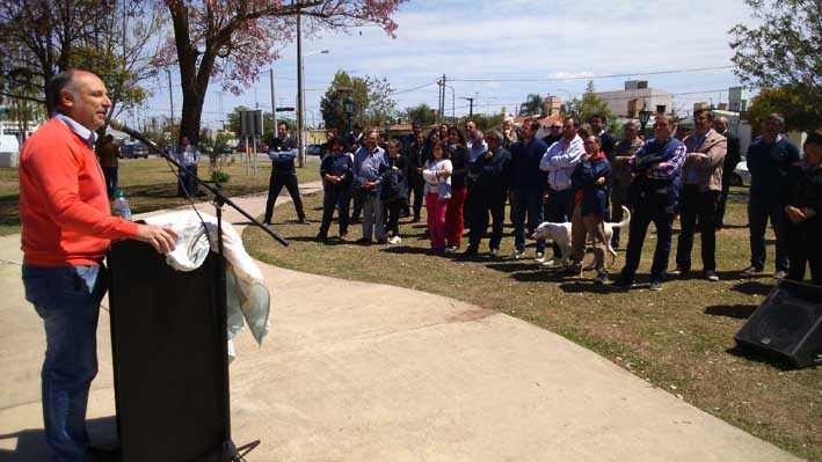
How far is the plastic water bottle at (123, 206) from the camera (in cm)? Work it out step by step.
Edge pixels: (120, 189), (125, 219)
Physical span ≈ 16.3 cm
Span in pixels = √((125 - 120)² + (219 - 189)²) = 30 px
Focal length ≈ 640 px
Depth = focal length · physical span / span in pixels = 640 · 16.3 / 30 = 347.7 cm
